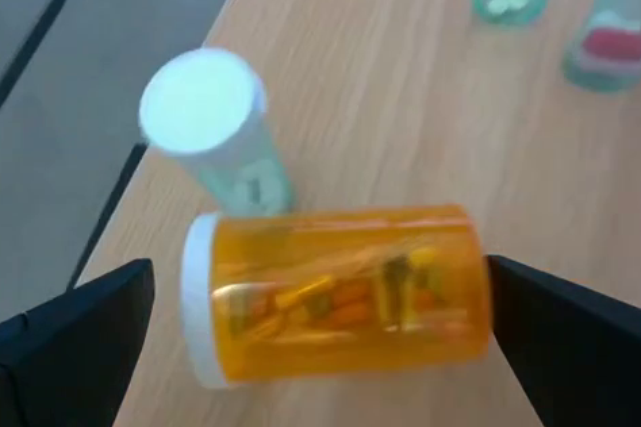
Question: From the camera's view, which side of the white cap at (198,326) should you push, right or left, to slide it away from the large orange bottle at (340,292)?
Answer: Right.

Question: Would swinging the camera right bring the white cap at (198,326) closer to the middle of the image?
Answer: No.

